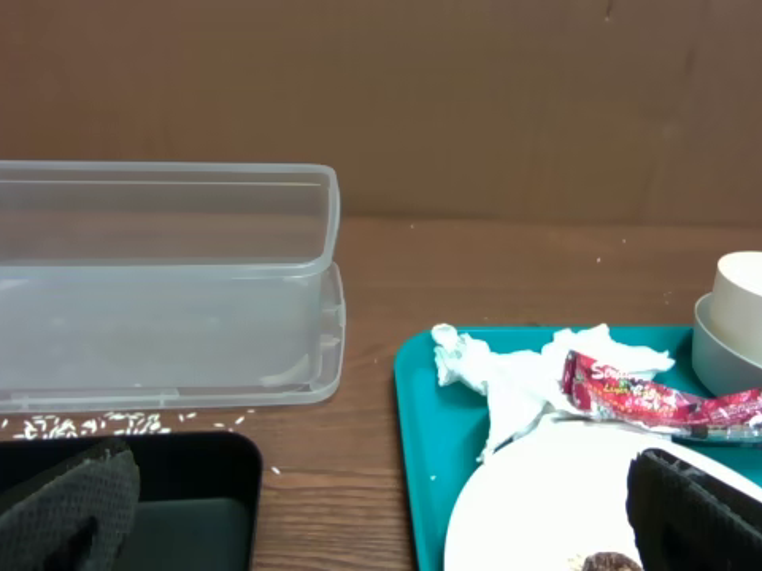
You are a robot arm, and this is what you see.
- Is the red snack wrapper at <759, 414> less than 19 cm from where the fingers end?
- no
- Is the white napkin at <516, 378> less than 20 cm from where the fingers end?
- no
- Is the white plate at <540, 513> less than 31 cm from where the fingers end?
- yes
